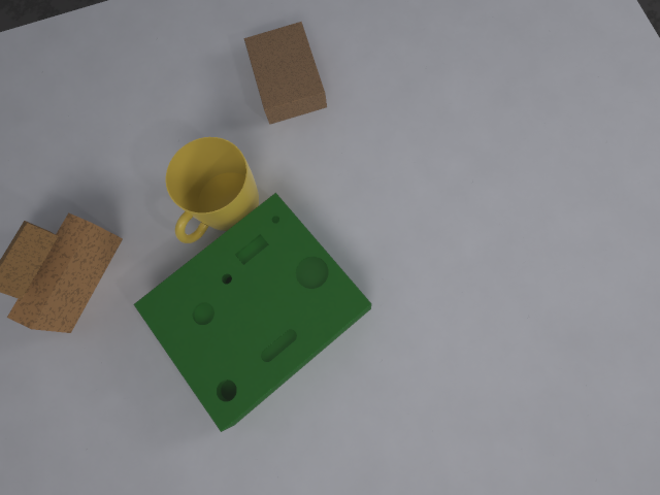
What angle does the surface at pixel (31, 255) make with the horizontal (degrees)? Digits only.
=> 44
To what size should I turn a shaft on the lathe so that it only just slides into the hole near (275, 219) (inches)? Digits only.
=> 0.3
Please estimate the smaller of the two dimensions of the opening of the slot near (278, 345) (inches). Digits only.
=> 0.5
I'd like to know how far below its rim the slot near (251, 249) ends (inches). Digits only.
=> 0.2
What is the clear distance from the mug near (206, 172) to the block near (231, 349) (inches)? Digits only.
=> 0.3
